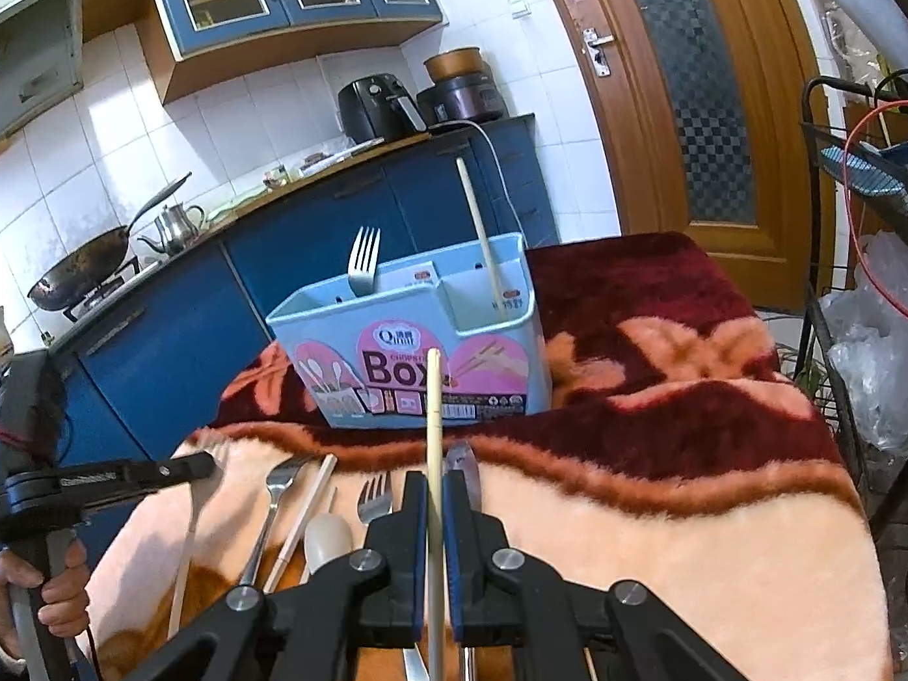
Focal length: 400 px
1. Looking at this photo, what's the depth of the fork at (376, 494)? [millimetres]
235
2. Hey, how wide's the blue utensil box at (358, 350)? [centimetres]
11.8
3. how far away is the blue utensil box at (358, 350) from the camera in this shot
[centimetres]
26.4
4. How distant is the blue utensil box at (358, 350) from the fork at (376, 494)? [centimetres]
9.5
